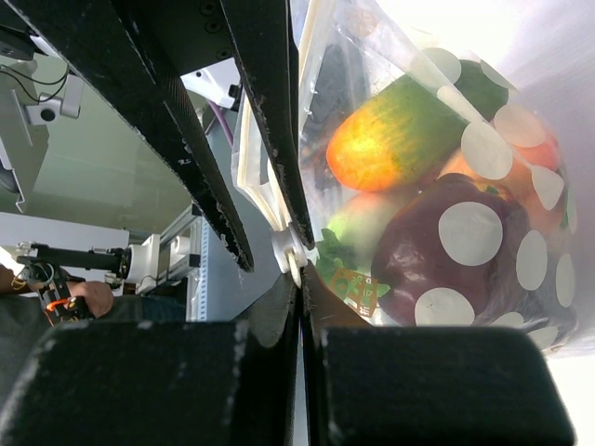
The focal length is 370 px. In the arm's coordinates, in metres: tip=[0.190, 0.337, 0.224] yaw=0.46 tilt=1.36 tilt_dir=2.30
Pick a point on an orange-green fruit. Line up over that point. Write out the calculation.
Orange-green fruit: at (403, 130)
Where the gripper would land: (387, 282)
Gap right in the image ≈ 0.016 m
Gap up in the image ≈ 0.081 m
Image right, in the arm's axes = (cos(yaw), sin(yaw)) = (cos(0.46), sin(0.46)) = (0.896, 0.444)
Image up, in the arm's axes = (-sin(yaw), cos(yaw)) = (-0.444, 0.896)
Move = gap right × image right + gap up × image up = 0.016 × (0.896, 0.444) + 0.081 × (-0.444, 0.896) = (-0.022, 0.080) m
New position = tip + move = (0.190, 0.337) + (-0.022, 0.080) = (0.168, 0.417) m
Distance to move = √((-0.022)² + 0.080²) = 0.083 m
Already lined up (within 0.02 m)? 0.083 ≥ 0.02, so no
